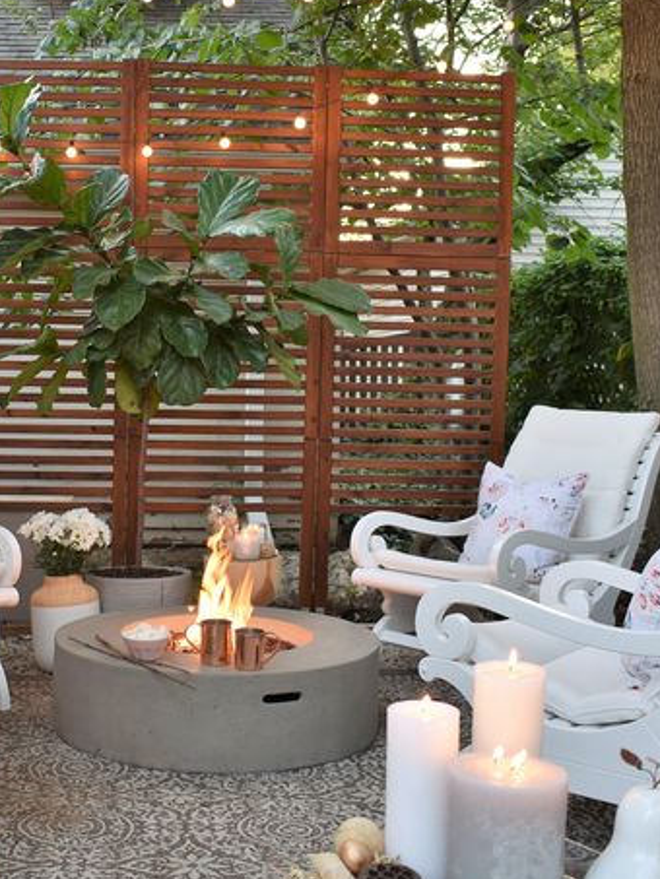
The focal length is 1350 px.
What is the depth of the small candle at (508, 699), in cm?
245.9
